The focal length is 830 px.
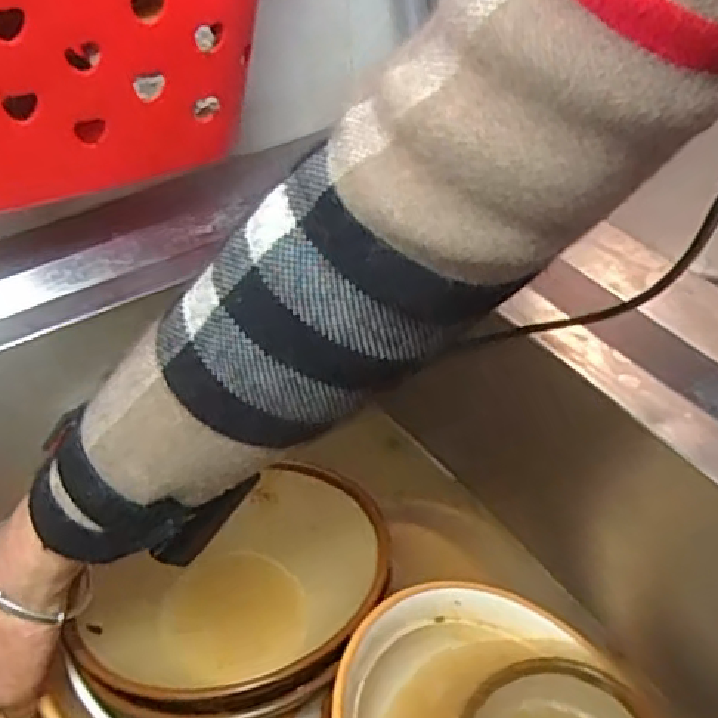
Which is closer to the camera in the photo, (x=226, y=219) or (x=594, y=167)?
(x=594, y=167)

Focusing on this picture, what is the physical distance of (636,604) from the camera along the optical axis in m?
0.553

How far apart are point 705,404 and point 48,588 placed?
0.340m

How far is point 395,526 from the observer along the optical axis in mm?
623

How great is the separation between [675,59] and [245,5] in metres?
0.267

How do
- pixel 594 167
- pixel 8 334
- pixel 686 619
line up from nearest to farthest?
pixel 594 167, pixel 8 334, pixel 686 619

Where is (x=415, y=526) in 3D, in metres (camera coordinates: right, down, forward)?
(0.041, 0.124, 0.623)

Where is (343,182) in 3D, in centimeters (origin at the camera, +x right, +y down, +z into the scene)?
(-0.5, -6.0, 27.6)

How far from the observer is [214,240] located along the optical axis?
1.852 feet

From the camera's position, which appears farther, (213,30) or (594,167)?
(213,30)

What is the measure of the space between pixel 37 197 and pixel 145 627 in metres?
0.297

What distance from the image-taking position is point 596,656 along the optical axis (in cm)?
52.7

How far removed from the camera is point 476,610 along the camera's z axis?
538 mm

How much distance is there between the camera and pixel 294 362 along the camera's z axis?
0.315 meters

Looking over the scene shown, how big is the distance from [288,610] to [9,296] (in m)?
0.288

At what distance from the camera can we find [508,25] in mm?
230

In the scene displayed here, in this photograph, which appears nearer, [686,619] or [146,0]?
[146,0]

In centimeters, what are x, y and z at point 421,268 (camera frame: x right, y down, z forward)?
(2.1, -3.2, 28.6)

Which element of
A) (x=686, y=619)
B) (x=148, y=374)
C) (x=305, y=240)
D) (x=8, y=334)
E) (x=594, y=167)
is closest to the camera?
(x=594, y=167)

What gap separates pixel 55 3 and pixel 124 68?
52 millimetres

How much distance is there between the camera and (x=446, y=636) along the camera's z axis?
54.7cm

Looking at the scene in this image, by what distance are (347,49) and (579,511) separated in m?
0.391

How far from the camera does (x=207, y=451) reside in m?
0.343
